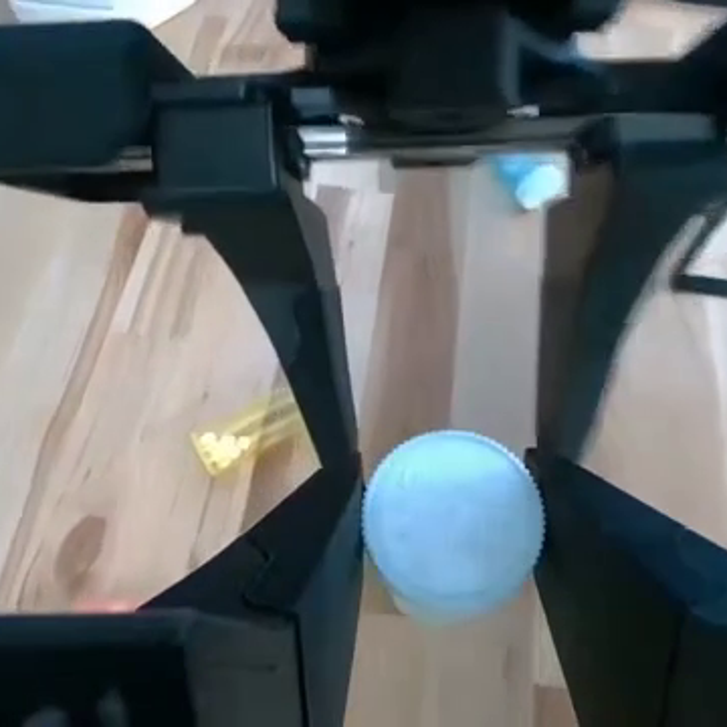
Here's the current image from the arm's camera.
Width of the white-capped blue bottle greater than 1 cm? yes
